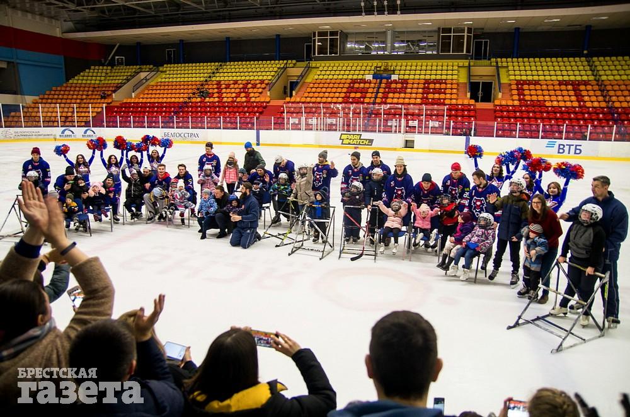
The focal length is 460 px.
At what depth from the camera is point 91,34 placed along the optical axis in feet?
115

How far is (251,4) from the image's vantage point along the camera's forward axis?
3209 cm

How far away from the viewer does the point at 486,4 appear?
90.9 ft

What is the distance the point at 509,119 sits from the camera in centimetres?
2438

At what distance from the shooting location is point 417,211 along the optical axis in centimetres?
768

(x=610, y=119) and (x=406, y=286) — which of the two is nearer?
(x=406, y=286)

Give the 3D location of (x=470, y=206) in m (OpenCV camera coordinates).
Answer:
(2.46, -0.03, 7.19)

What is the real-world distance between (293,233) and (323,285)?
9.87ft

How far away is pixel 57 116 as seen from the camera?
1120 inches

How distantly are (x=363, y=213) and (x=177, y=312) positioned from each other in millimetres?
6097

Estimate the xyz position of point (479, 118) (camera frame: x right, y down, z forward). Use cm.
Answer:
(923, -505, 2567)

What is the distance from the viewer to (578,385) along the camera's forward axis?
13.3ft

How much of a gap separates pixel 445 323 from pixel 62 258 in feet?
13.5

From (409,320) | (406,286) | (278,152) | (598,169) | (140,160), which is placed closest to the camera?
(409,320)

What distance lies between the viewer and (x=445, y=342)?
15.6ft

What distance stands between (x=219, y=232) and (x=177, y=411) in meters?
7.20

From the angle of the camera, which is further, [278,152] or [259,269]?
[278,152]

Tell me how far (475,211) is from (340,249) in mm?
2270

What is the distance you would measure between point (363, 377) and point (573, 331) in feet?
8.71

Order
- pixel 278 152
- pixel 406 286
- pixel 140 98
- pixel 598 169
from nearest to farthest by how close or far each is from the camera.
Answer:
pixel 406 286, pixel 598 169, pixel 278 152, pixel 140 98

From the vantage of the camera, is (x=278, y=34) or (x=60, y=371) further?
(x=278, y=34)

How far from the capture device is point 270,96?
32.4 meters

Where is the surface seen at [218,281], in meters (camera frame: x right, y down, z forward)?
(-1.35, 1.03, 6.41)
